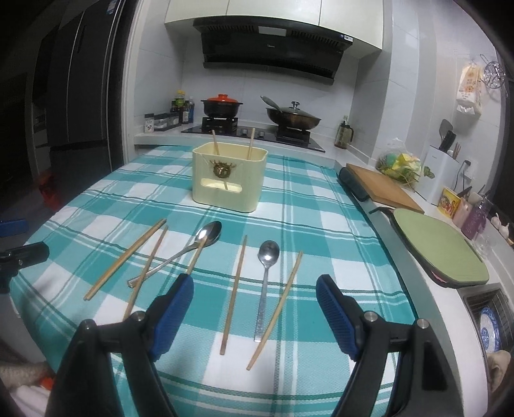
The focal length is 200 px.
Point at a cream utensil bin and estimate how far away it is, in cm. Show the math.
Pixel: (229, 181)
Opposite edges: (192, 171), (263, 181)
Size in pixels = √((263 - 192)² + (181 - 171)²) = 72 px
Physical size ≈ 15.8 cm
Depth = focal length × physical size / size in pixels = 200 × 15.8 / 72 = 43.9 cm
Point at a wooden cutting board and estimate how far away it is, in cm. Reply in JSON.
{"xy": [382, 190], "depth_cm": 50.4}
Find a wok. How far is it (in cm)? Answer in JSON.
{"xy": [293, 117], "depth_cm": 89.0}
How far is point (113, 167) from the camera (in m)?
0.857
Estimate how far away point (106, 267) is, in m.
0.254
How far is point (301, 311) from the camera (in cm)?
25.2
